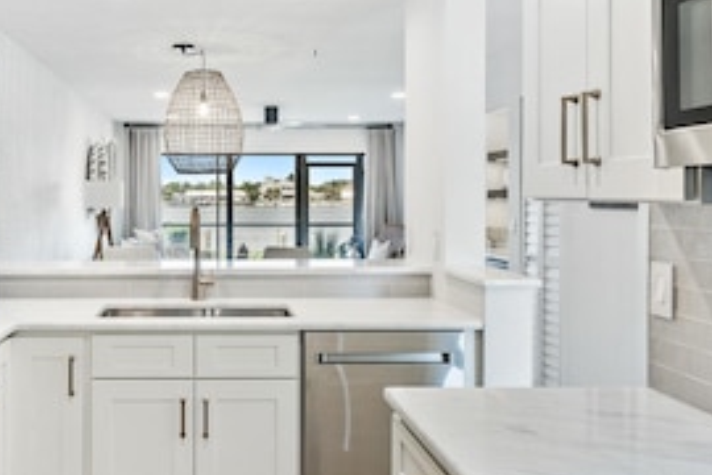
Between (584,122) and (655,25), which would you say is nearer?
(655,25)

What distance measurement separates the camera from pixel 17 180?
18.2ft

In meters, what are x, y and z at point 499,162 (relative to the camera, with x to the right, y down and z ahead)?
(1.00, -0.55, 6.48)

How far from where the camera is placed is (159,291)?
392 cm

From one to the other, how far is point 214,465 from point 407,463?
152cm

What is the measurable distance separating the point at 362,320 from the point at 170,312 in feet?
3.00

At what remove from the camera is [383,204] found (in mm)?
11905

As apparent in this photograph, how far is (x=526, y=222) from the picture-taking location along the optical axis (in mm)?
6093

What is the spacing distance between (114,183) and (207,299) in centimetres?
492

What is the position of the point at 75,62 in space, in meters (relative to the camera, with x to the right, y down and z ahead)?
(-2.11, -1.32, 6.28)

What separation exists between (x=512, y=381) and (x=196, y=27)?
9.76 feet

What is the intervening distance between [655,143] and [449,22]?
8.19 ft

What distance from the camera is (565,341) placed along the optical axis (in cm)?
398

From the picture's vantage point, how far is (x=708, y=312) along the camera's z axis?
188cm

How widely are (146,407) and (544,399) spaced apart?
174 centimetres

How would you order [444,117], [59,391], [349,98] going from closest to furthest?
1. [59,391]
2. [444,117]
3. [349,98]

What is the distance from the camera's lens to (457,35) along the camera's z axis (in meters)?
3.71

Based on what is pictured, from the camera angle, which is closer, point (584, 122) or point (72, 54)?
point (584, 122)

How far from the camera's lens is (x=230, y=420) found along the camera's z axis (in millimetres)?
3244

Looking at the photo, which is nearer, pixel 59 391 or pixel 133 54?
pixel 59 391

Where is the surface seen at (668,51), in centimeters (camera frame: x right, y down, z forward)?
(42, -26, 128)

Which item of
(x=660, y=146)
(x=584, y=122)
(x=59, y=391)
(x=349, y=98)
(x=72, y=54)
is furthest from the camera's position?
(x=349, y=98)

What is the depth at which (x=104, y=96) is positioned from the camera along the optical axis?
837 cm
